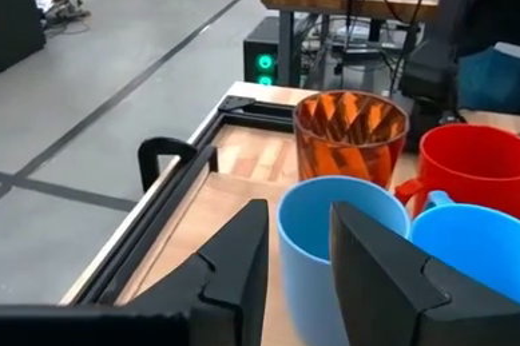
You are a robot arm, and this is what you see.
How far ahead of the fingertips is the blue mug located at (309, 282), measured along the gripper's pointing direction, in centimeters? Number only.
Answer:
10.9
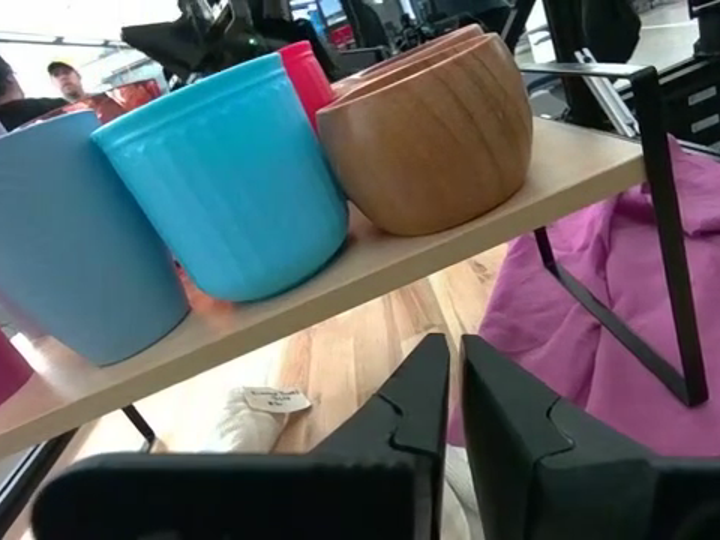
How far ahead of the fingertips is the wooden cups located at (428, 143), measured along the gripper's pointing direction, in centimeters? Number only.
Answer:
9.5
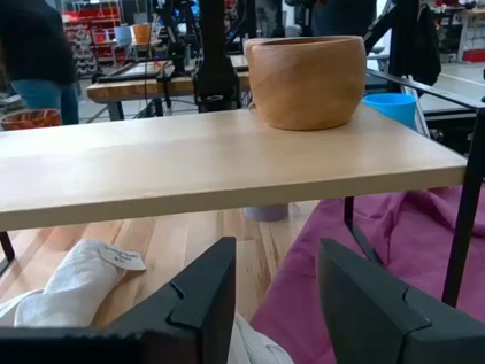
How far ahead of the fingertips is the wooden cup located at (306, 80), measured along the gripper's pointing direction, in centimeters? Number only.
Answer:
18.5
